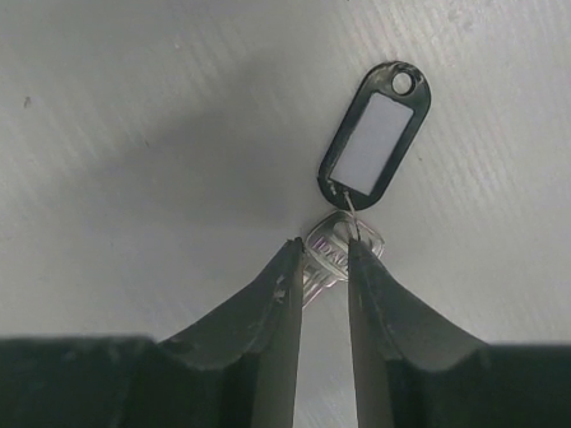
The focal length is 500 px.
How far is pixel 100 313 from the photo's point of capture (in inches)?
6.79

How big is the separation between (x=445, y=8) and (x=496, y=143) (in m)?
0.044

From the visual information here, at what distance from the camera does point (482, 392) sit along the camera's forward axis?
31mm

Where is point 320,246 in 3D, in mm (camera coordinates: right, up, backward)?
(12, -10, -162)

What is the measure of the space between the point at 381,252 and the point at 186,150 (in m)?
0.070

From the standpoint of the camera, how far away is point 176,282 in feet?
0.551

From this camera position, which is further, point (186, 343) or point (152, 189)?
point (152, 189)

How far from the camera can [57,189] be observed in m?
0.159

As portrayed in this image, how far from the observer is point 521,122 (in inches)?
5.78

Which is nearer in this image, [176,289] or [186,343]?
[186,343]

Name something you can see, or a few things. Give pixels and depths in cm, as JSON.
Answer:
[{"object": "small silvery key", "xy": [334, 242], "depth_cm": 16.1}, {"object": "white label", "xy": [372, 143], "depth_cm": 15.0}]

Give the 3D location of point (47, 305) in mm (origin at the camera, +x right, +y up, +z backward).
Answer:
(-78, -30, -172)

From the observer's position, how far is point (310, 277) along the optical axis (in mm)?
165

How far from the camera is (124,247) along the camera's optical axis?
0.540 ft

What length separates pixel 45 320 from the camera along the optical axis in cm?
17.4

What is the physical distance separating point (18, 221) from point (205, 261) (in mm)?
59

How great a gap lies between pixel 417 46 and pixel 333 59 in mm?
25

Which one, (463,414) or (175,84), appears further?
(175,84)
